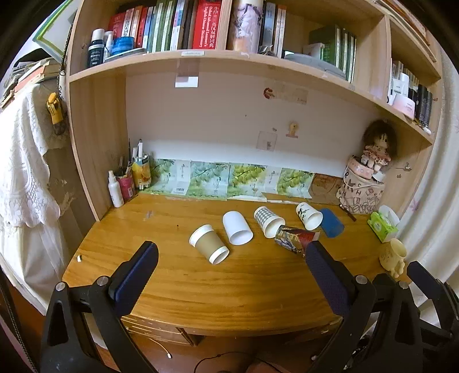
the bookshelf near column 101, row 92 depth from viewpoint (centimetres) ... 36.7
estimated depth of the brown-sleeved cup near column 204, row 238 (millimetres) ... 403
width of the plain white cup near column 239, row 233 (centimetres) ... 6.2
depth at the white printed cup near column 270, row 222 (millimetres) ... 471
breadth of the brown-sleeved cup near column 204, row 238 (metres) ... 0.057
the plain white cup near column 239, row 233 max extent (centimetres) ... 10.1
